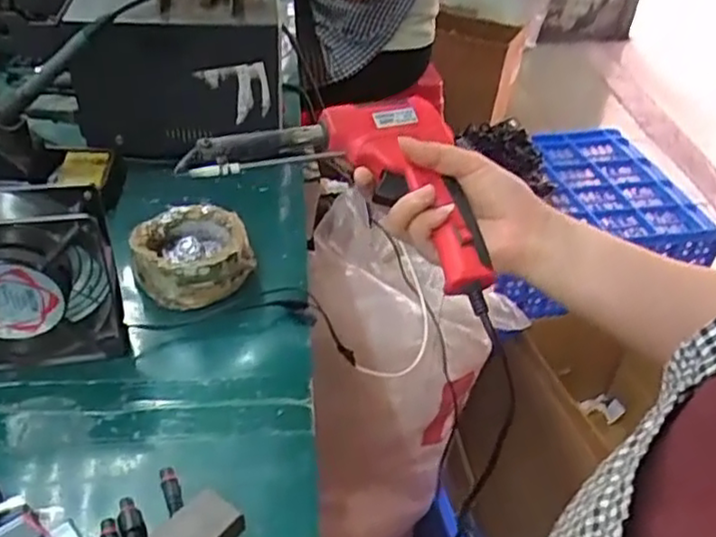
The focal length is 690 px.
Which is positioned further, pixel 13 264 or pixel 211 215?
pixel 211 215

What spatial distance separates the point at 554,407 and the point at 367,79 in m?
0.720

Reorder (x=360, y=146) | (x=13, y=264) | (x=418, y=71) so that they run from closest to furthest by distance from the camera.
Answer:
(x=13, y=264) → (x=360, y=146) → (x=418, y=71)

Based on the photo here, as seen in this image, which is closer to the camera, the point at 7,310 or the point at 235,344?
the point at 7,310

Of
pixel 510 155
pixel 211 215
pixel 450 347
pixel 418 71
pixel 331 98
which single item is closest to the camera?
pixel 211 215

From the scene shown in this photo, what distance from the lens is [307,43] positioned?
146.9cm

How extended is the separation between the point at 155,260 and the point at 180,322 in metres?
0.048

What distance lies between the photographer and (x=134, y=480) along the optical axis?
402 mm

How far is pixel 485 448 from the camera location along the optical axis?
3.717ft

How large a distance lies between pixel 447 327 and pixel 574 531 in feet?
1.978

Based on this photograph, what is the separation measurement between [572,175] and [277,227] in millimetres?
922

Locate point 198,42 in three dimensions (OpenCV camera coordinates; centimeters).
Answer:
(-13.8, -19.6, 60.1)

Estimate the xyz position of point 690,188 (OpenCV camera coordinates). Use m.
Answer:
(1.042, -0.251, 2.172)

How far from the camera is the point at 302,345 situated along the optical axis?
0.506 meters

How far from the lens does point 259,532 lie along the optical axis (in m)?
0.383

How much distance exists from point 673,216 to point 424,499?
2.390ft

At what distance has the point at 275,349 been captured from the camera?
500 mm

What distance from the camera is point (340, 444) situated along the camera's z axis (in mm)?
791

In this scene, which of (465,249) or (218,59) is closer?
(465,249)

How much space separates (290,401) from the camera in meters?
0.465

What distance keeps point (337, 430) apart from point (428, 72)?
0.972 meters

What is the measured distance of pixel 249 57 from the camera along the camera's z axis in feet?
2.032

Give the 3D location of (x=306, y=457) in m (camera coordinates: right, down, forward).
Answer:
(-0.032, 0.116, 0.425)
